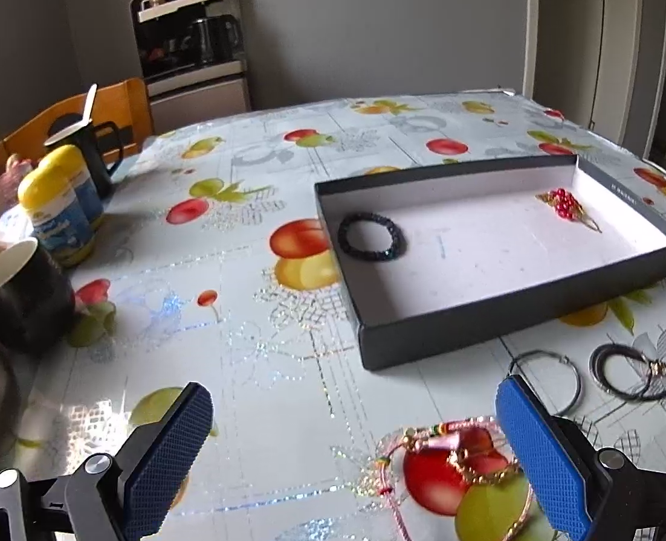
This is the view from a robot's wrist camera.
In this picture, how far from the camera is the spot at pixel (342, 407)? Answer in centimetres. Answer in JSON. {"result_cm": 19.3}
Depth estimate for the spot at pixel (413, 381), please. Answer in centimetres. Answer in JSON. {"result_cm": 20.0}
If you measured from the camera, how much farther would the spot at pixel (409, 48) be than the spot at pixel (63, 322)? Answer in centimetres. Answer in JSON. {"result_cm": 107.6}
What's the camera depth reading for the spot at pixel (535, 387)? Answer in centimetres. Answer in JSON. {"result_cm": 18.3}
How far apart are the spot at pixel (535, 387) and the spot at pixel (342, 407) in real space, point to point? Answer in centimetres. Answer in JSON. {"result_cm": 11.1}
